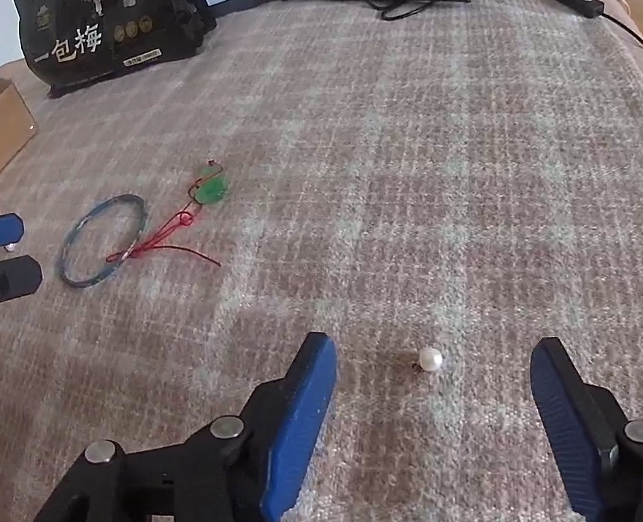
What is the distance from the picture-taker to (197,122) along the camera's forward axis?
30.6cm

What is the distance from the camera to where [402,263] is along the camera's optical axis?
18.9 cm

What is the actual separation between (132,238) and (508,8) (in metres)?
0.340

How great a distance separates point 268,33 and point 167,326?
0.300 metres

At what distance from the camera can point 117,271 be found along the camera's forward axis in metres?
0.235

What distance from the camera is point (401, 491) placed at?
13.5 centimetres

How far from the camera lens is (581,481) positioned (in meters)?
0.065

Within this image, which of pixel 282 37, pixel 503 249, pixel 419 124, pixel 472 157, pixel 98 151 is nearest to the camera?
pixel 503 249

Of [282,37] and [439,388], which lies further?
[282,37]

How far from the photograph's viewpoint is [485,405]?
0.473 feet

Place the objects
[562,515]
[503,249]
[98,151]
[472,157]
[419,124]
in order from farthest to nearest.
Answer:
[98,151] → [419,124] → [472,157] → [503,249] → [562,515]

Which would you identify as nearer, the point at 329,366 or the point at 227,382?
the point at 329,366

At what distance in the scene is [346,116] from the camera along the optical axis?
0.859 ft

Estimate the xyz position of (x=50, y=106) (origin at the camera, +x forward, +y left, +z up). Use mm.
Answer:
(441, 334, 168)

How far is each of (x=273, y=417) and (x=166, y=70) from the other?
39.7 cm

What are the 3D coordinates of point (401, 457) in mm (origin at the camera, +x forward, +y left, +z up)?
(143, -24, -68)

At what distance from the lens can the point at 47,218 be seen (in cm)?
29.2

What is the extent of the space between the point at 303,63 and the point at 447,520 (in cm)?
31.7

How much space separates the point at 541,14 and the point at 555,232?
0.813 ft

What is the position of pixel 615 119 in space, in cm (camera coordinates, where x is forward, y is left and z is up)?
(20.3, -16.2, 7.9)

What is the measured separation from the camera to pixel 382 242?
19.8cm

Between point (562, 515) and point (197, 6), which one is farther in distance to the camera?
point (197, 6)

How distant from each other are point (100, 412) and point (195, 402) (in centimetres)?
5.5
